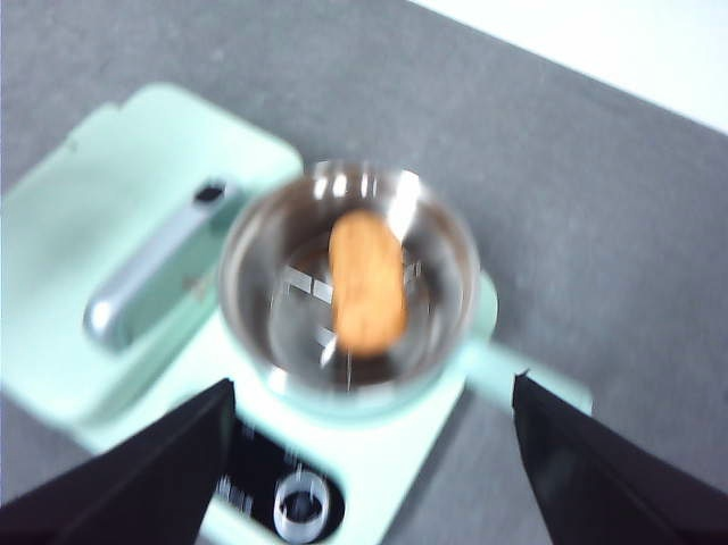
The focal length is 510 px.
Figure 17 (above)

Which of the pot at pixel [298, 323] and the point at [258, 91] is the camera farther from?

point at [258, 91]

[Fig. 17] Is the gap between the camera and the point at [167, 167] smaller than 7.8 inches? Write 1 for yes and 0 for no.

0

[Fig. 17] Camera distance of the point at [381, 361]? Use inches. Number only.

12.2

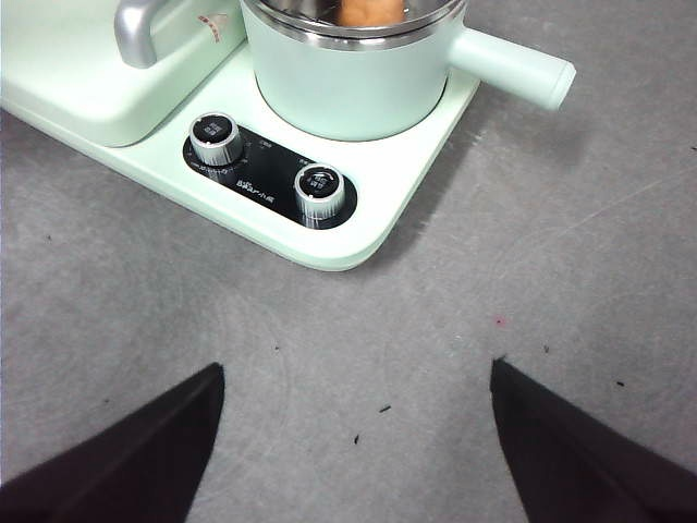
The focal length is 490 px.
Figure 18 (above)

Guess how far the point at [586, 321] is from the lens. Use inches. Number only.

14.3

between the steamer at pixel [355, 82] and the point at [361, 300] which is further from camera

point at [361, 300]

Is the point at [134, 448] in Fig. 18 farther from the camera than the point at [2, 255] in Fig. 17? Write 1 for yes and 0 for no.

0

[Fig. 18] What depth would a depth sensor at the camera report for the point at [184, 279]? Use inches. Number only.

14.5

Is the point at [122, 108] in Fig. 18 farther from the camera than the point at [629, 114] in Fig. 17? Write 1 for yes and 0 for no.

0

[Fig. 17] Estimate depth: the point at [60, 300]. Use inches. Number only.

13.5

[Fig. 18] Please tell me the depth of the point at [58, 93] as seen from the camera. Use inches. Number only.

13.2

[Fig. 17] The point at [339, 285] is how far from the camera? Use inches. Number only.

12.2

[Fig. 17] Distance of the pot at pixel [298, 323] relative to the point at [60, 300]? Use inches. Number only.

6.3

